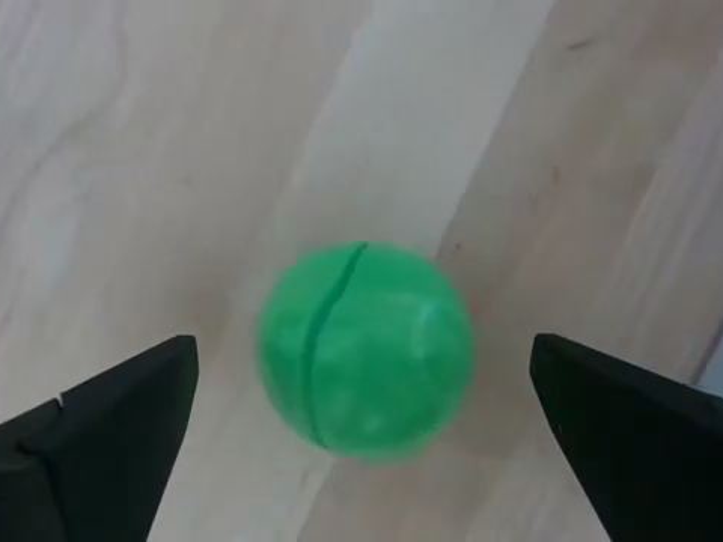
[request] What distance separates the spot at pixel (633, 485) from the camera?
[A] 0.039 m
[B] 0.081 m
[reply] [B]
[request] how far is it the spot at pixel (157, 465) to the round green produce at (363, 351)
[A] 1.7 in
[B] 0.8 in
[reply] [A]
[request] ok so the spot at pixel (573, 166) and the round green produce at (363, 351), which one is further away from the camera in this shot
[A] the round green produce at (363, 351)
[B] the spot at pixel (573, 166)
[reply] [B]
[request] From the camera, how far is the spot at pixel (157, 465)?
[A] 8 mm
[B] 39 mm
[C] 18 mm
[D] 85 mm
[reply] [D]
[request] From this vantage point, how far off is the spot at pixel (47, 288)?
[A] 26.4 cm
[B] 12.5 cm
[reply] [B]
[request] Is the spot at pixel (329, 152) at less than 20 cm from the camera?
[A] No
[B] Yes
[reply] [B]
